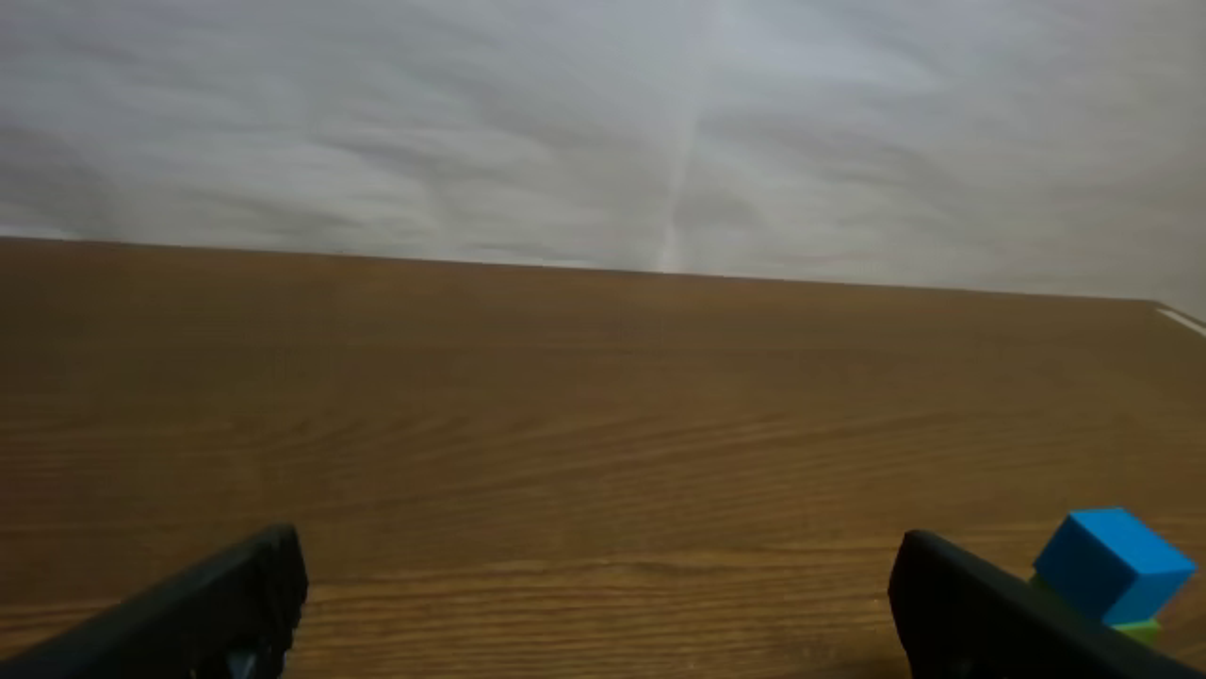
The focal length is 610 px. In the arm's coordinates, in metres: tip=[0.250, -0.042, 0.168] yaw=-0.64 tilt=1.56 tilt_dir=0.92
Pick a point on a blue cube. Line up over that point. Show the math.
Blue cube: at (1114, 563)
Spot straight below the gripper: below the picture
Gap right in the picture ≈ 0.185 m
Gap up in the picture ≈ 0.090 m
Picture right, in the arm's axes = (cos(yaw), sin(yaw)) = (cos(-0.64), sin(-0.64)) = (0.802, -0.597)
Picture up, in the arm's axes = (-sin(yaw), cos(yaw)) = (0.597, 0.802)
Move = gap right × picture right + gap up × picture up = 0.185 × (0.802, -0.597) + 0.090 × (0.597, 0.802) = (0.202, -0.038) m
Target = tip + move = (0.250, -0.042) + (0.202, -0.038) = (0.452, -0.080) m
Distance to move = √(0.202² + (-0.038)²) = 0.206 m
Lined up already (within 0.02 m)? 0.206 ≥ 0.02, so no
